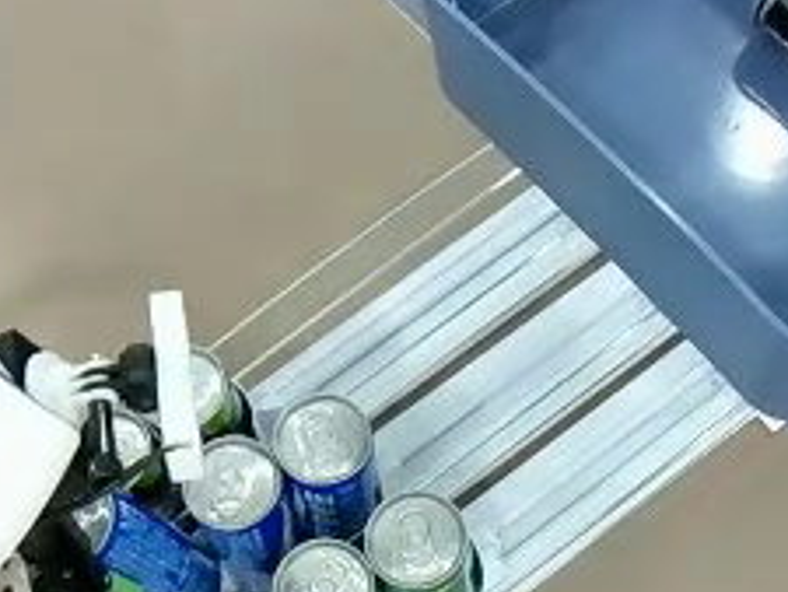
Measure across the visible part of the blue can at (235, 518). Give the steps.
Actual span ≈ 4.9 cm
Edges: (204, 537), (283, 491)
Apparent span = sqrt((283 - 204)^2 + (537 - 491)^2) = 91 px
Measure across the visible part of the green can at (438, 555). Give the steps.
Actual span ≈ 4.9 cm
Edges: (384, 583), (471, 539)
Apparent span = sqrt((471 - 384)^2 + (583 - 539)^2) = 97 px
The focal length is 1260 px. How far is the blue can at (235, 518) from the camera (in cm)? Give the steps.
Distance from the camera = focal length * actual span / apparent span = 1260 * 4.9 / 91 = 67.8 cm
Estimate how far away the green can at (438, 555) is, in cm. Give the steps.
Distance from the camera = focal length * actual span / apparent span = 1260 * 4.9 / 97 = 63.6 cm
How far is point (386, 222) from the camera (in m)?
0.85
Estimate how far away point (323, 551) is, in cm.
63.2
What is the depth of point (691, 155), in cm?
58.5
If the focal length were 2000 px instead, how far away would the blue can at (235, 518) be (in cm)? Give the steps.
Distance from the camera = focal length * actual span / apparent span = 2000 * 4.9 / 91 = 107.7 cm
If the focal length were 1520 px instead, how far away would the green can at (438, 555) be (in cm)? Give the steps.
Distance from the camera = focal length * actual span / apparent span = 1520 * 4.9 / 97 = 76.8 cm
